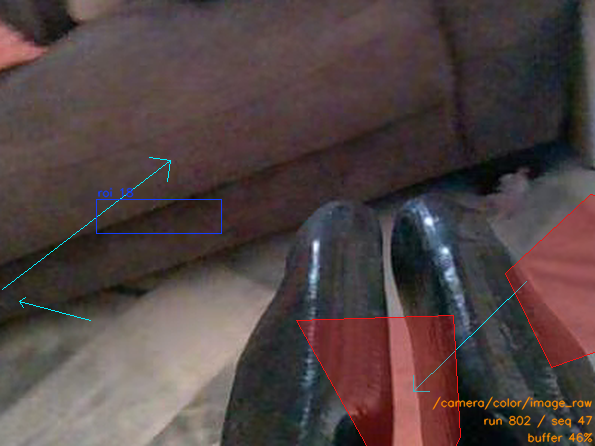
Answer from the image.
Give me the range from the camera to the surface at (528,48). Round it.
34 inches.
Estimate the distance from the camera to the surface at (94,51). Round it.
36 inches.
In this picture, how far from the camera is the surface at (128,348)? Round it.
41 inches.
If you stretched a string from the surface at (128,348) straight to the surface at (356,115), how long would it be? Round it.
22 inches.
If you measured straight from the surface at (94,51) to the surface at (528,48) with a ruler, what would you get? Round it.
26 inches.
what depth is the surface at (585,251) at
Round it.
34 inches.
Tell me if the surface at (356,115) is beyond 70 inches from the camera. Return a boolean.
False
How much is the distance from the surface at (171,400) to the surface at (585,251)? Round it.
26 inches.
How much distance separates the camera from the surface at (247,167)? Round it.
36 inches.
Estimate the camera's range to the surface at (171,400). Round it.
36 inches.
